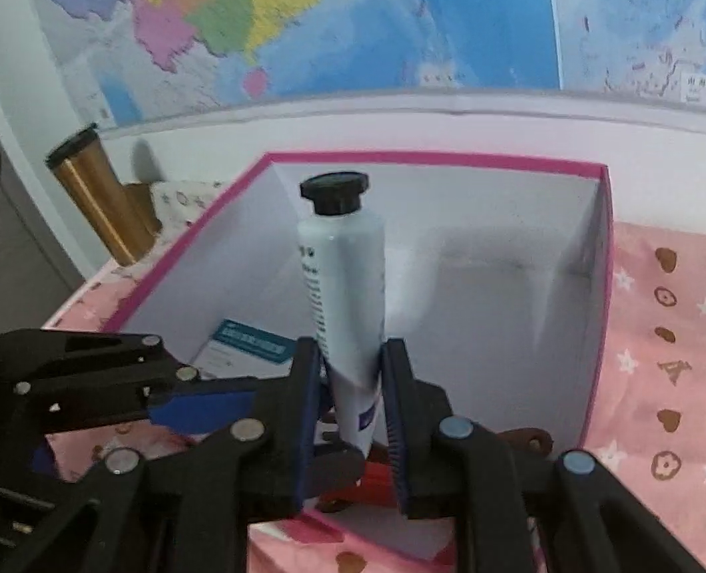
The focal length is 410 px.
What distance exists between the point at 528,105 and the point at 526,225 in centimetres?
8.8

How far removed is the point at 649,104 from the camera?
0.195m

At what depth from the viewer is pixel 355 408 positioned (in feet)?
0.398

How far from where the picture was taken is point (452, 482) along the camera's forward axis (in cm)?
7.2

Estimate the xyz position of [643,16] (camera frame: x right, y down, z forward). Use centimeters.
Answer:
(17.6, -15.5, 15.7)

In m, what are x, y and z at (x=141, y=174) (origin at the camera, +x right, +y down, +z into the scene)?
(-0.359, -0.183, 0.609)

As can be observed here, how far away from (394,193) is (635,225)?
19.4cm

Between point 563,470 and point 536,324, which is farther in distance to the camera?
point 536,324

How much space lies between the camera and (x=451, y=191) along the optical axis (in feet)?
0.968

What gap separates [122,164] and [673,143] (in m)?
0.771

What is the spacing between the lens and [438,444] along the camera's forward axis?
78 millimetres

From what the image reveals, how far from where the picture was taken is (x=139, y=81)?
1.440 ft

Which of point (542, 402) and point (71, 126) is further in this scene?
point (71, 126)

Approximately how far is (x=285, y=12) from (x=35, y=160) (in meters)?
1.183

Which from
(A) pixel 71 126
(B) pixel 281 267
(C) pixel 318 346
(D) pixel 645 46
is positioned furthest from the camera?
(A) pixel 71 126

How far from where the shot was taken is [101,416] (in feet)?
0.390

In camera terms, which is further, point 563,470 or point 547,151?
point 547,151

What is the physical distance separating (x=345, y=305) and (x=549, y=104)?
22.7cm

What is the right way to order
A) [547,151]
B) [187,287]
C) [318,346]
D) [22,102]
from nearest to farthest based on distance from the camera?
[318,346], [547,151], [187,287], [22,102]

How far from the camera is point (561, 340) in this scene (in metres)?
0.262

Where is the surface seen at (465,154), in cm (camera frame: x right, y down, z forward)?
(7.8, -9.1, 26.6)

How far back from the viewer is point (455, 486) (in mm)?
71

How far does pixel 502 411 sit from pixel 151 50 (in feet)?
1.686
